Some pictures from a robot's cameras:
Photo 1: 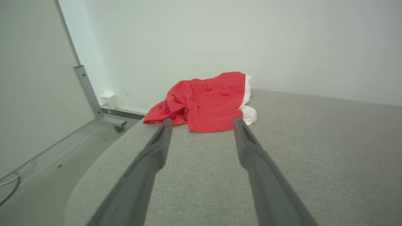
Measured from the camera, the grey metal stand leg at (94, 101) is 82 centimeters away.
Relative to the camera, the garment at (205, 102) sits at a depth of 40 centimeters.
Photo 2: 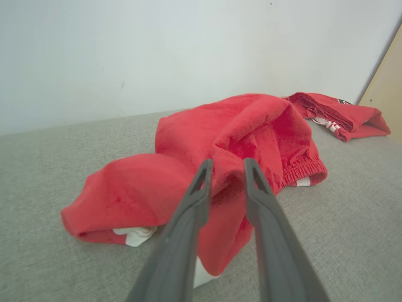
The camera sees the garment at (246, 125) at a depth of 15 centimeters.
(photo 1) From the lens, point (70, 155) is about 80 centimeters away.
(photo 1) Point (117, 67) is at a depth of 83 centimeters.
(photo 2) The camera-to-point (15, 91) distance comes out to 38 centimeters.
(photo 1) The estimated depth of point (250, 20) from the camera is 55 centimeters.
